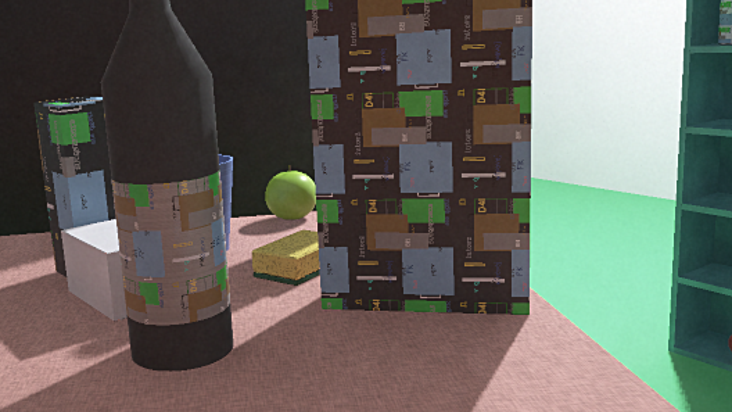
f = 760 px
How far into the scene is the box located at (423, 147), counting from the camera?
[A] 43.0 cm [B] 67.9 cm
Answer: B
camera distance: pixel (440, 246) less than the bottle located at (167, 187)?
[A] No [B] Yes
Answer: A
How far does the sponge located at (289, 258) lie from the point of view of this shot?
[A] 79.2 cm [B] 118.0 cm
Answer: A
I need the actual distance from the box located at (423, 147) to the sponge located at (289, 258), not the on-screen one.
[A] 20.3 cm [B] 12.4 cm [C] 33.4 cm
Answer: A
What's the z-distance of pixel (302, 95) from the camera?
[A] 137.0 cm [B] 545.8 cm [C] 1089.7 cm [D] 273.4 cm
Answer: A
Let me know the depth of pixel (458, 250).
[A] 47.9 cm [B] 101.6 cm [C] 69.7 cm [D] 148.1 cm
Answer: C
Can you tell how far pixel (15, 139) is from the camera?
[A] 129.0 cm [B] 262.1 cm [C] 63.5 cm [D] 532.4 cm
Answer: A
Depth of pixel (149, 340) from the viewer?
[A] 60.0 cm [B] 251.3 cm [C] 29.3 cm [D] 122.8 cm
Answer: A
